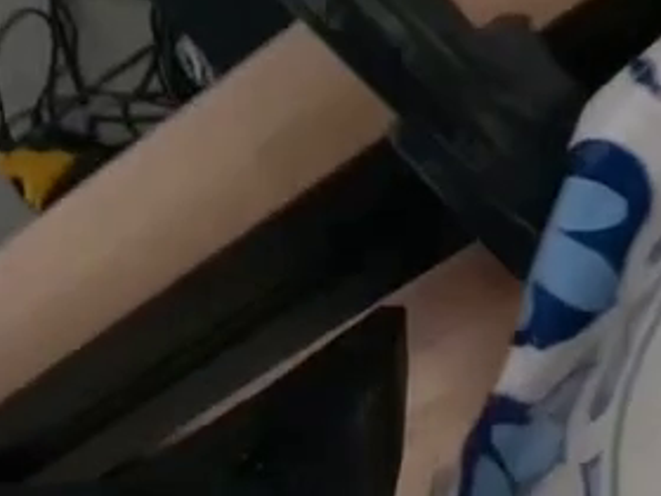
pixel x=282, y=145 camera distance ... 13.1 cm.
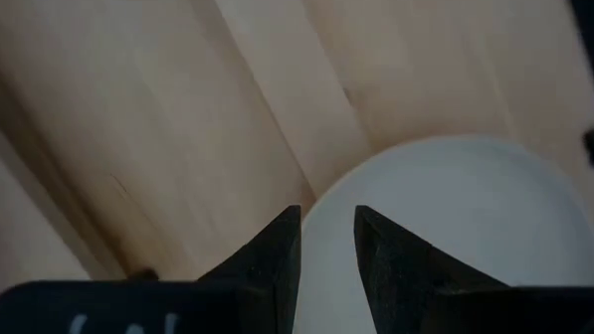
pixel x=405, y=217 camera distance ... 21.9 cm.
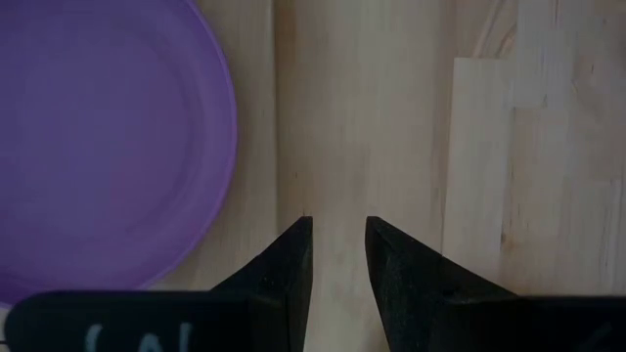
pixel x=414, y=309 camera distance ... 6.8 cm.
